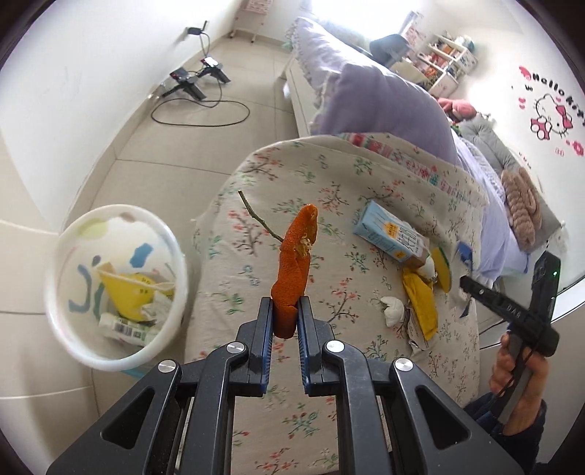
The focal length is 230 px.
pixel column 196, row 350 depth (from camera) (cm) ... 18.3
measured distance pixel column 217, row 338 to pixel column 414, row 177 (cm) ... 35.8
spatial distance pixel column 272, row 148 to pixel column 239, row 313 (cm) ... 24.0
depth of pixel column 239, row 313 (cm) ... 21.3
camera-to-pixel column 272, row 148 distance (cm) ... 31.8
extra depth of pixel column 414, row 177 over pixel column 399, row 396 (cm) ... 25.8
